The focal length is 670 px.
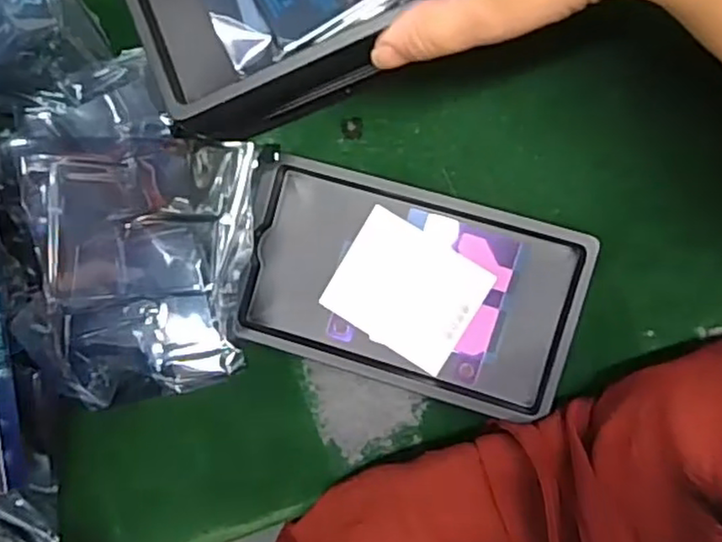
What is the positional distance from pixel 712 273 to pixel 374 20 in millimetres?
194

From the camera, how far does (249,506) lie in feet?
1.146

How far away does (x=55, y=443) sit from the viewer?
1.154 feet

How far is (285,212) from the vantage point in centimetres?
33.2

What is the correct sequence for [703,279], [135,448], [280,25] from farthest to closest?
[135,448]
[703,279]
[280,25]

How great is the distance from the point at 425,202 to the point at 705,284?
13.6 centimetres

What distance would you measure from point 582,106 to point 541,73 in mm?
25

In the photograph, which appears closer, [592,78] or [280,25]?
[280,25]

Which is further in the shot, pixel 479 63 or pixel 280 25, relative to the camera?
pixel 479 63

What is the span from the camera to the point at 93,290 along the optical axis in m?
0.337

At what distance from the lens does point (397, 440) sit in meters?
0.337

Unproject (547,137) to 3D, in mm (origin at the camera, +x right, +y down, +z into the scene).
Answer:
(90, -64, 323)

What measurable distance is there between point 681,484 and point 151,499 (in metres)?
0.258

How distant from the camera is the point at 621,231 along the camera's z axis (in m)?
0.319

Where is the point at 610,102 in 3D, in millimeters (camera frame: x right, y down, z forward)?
(117, -79, 316)

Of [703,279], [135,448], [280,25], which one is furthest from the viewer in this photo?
[135,448]

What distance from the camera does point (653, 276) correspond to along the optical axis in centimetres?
31.8

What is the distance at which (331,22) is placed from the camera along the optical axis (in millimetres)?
268

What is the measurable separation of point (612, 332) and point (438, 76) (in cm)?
15.0

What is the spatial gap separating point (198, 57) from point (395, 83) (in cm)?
10.0

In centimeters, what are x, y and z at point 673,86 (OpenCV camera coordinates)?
(14.4, -8.5, 31.0)

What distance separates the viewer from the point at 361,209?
32.6 cm
